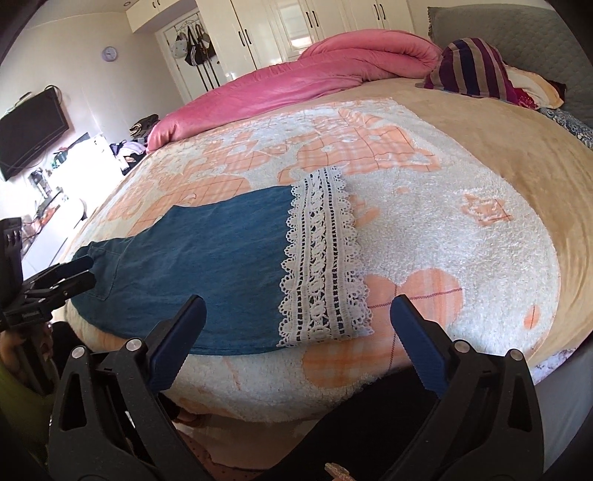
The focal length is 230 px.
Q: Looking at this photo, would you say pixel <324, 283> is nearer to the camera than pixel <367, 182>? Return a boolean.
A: True
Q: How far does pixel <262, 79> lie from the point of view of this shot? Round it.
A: Around 82 cm
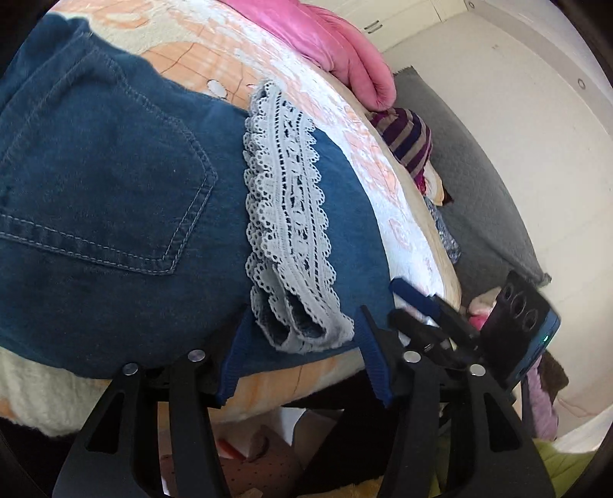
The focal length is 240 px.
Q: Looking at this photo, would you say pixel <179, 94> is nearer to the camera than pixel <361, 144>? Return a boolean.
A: True
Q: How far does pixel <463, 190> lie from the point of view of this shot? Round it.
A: Around 124 cm
